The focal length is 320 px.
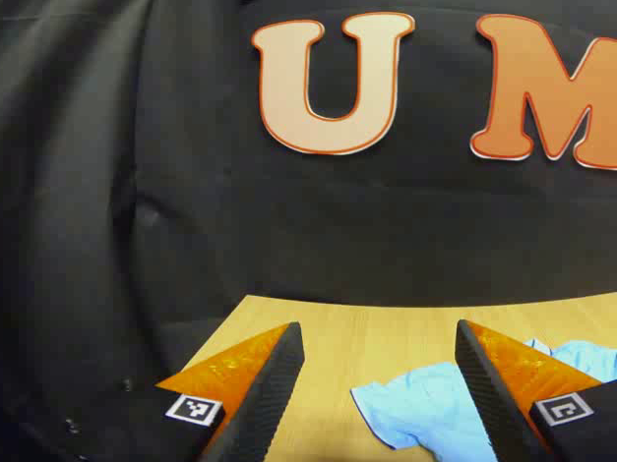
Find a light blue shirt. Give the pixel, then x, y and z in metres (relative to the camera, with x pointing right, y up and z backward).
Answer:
[430, 420], at (0.155, -0.326, -0.362)

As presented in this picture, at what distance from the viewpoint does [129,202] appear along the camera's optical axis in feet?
1.973

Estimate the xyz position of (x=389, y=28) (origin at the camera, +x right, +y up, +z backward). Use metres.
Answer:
(0.123, 0.412, -0.440)

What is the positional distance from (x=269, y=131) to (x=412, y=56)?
329 millimetres

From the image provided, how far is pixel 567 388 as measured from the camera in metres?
0.066

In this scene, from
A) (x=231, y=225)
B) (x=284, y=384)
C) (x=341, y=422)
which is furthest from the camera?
(x=231, y=225)

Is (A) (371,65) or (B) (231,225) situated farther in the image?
(B) (231,225)

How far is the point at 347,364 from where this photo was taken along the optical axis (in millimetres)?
529

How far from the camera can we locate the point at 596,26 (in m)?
0.262

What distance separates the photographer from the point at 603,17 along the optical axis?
24.2 centimetres

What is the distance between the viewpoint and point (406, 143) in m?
0.524

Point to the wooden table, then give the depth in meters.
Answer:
(332, 342), 0.596 meters

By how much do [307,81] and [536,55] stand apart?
1.435 feet

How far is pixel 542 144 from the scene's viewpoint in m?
0.421

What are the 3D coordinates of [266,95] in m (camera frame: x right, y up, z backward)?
(-0.100, 0.309, -0.591)

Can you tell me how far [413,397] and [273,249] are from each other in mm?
456

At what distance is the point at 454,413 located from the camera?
14.21 inches

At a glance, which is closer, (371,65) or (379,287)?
(371,65)

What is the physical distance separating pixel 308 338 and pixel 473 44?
0.712 m
